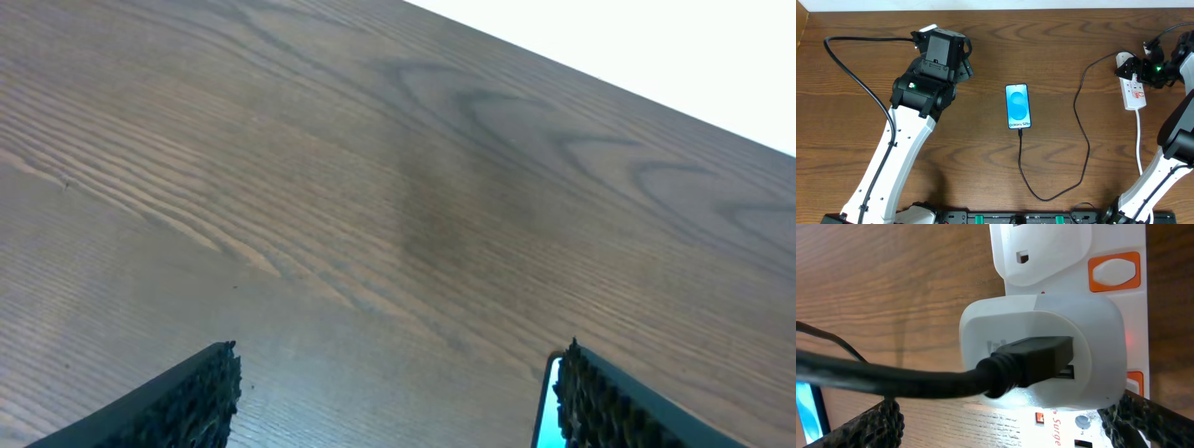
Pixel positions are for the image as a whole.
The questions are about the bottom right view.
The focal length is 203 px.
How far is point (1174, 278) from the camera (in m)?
0.097
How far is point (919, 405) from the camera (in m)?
0.197
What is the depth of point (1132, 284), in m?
0.087
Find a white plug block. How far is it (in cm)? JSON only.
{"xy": [1105, 351], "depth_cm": 6.5}
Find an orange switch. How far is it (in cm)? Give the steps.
Pixel: (1114, 272)
Edge pixels: (1088, 274), (1140, 269)
Size in pixels = sqrt((1140 - 1088)^2 + (274 - 269)^2) = 52 px
True size: about 2.1 cm
Distance from the camera = focal length * true size / size in pixels = 203 * 2.1 / 52 = 8.2 cm
